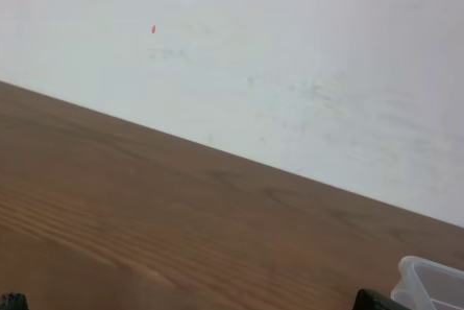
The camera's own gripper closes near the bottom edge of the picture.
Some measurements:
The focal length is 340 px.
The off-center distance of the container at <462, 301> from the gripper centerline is 0.237 metres to the right.
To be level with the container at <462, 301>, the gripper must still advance 0.143 metres.
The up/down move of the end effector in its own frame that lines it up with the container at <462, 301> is 0.138 metres down.
